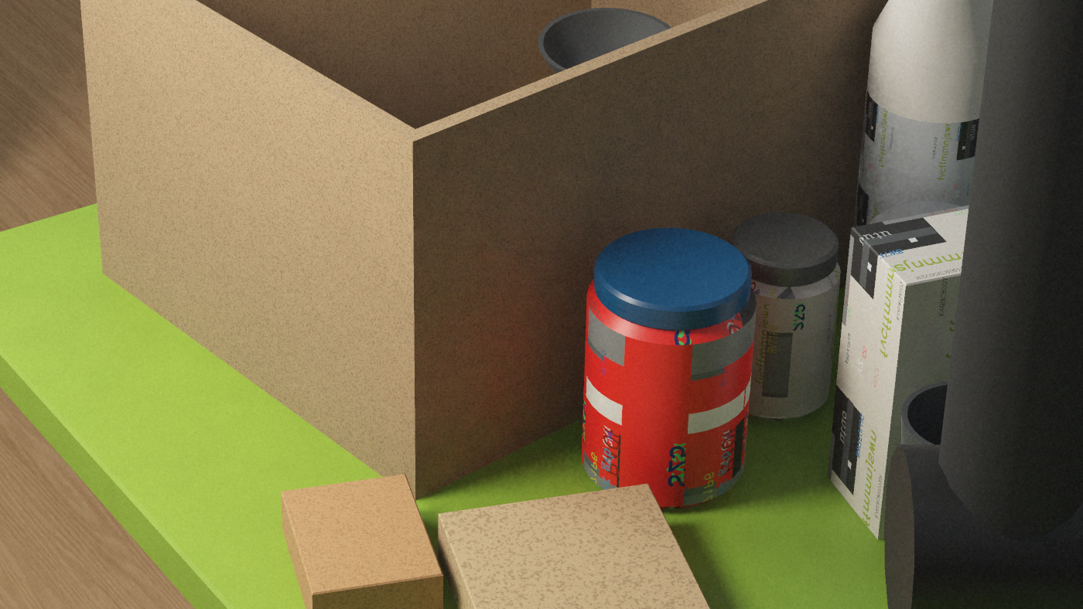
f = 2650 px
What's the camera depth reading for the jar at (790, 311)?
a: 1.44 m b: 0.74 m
a
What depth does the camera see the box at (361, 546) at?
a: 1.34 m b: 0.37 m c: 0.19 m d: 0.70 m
a
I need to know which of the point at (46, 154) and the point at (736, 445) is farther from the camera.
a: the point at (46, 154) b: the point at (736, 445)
a
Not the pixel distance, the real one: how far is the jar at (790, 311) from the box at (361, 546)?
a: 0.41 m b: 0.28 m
b
